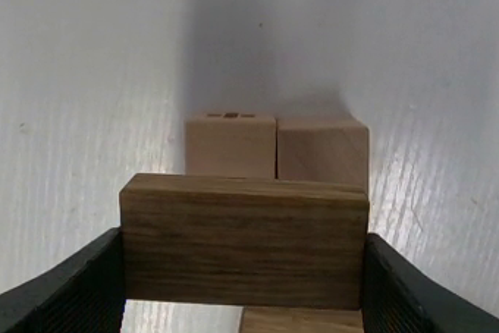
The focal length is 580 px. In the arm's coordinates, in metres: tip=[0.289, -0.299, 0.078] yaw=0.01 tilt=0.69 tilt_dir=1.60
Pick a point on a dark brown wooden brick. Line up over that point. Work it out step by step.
Dark brown wooden brick: pixel (244, 241)
Going straight down, the gripper lands at: (243, 242)
Error right in the image ≈ 0.001 m
Error up in the image ≈ 0.004 m
Image right, in the arm's axes = (cos(yaw), sin(yaw)) = (cos(0.01), sin(0.01)) = (1.000, 0.010)
Image up, in the arm's axes = (-sin(yaw), cos(yaw)) = (-0.010, 1.000)
Move = error right × image right + error up × image up = 0.001 × (1.000, 0.010) + 0.004 × (-0.010, 1.000) = (0.001, 0.004) m
Goal = tip + move = (0.289, -0.299) + (0.001, 0.004) = (0.290, -0.295) m
Length of the move = √(0.001² + 0.004²) = 0.004 m
Lined up before moving (within 0.02 m)? 0.004 < 0.02, so yes
